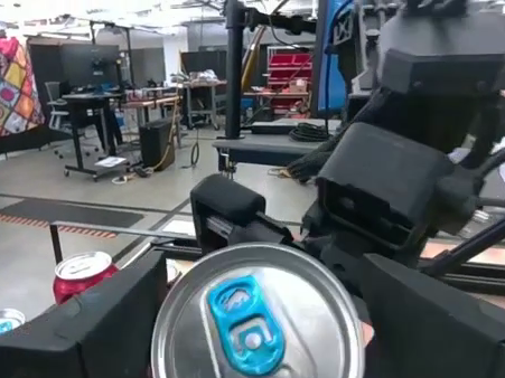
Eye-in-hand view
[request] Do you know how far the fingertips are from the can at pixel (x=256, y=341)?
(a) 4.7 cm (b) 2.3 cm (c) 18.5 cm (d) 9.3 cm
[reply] b
